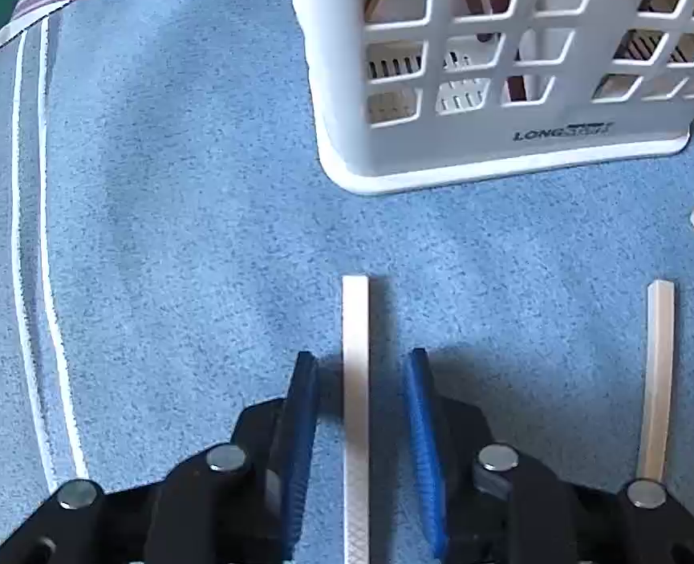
Depth estimate for pixel x=411, y=57, please.
(A) 9.9cm (B) 17.1cm
-> (A) 9.9cm
Pixel x=441, y=367 — depth?
(A) 19.9cm (B) 13.2cm
-> (B) 13.2cm
Which one is closer up, pixel x=147, y=216 or pixel x=638, y=502?
(A) pixel x=638, y=502 (B) pixel x=147, y=216
-> (A) pixel x=638, y=502
Checking: how far is pixel x=3, y=391 from my camera right now?
(A) 13.3cm (B) 28.5cm (C) 61.0cm
-> (A) 13.3cm
Does pixel x=578, y=199 sit beyond the 10cm mark from the camera?
(A) No (B) Yes
-> (B) Yes
distance pixel x=441, y=367 and pixel x=147, y=216
(A) 10.3cm (B) 20.4cm
-> (A) 10.3cm
Tell me the distance between the camera and pixel x=503, y=348.
(A) 8.5cm (B) 13.2cm
-> (B) 13.2cm
Tell me the distance between pixel x=503, y=348 and pixel x=578, y=199.
(A) 27.3cm (B) 9.5cm (C) 16.1cm (D) 5.6cm
-> (D) 5.6cm
